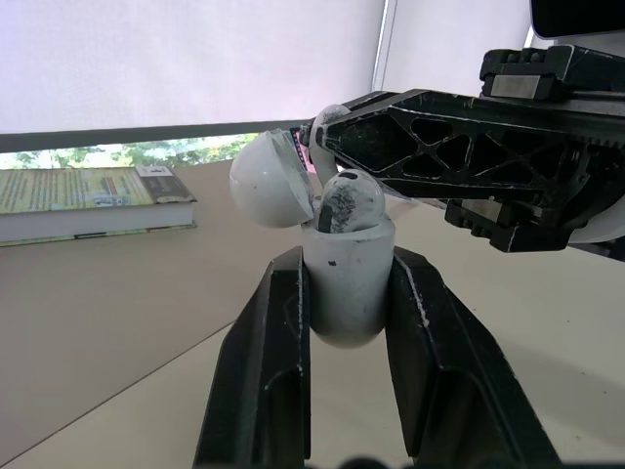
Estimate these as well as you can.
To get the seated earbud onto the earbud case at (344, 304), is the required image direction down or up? down
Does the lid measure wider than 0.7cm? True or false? True
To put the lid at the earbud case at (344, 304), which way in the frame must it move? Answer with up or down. down
